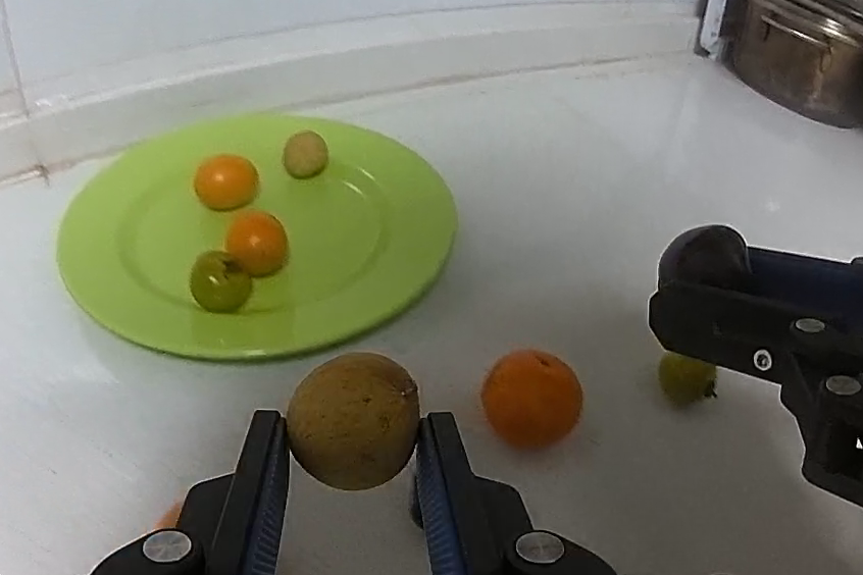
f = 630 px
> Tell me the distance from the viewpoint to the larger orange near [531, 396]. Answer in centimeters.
Approx. 22.6 centimeters
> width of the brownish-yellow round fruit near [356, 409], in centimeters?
Approx. 2.4 centimeters
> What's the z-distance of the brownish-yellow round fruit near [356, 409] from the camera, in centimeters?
Approx. 10.9 centimeters
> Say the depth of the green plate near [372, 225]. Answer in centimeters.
Approx. 34.6 centimeters
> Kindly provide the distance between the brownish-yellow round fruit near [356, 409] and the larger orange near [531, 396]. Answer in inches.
Approx. 5.3 inches
